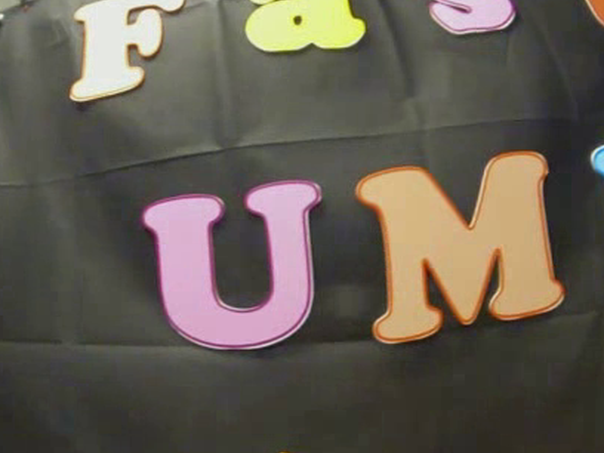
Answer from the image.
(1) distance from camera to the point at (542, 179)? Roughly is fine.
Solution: about 74cm
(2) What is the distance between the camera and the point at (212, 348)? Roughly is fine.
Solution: about 72cm
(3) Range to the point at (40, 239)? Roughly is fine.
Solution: about 81cm
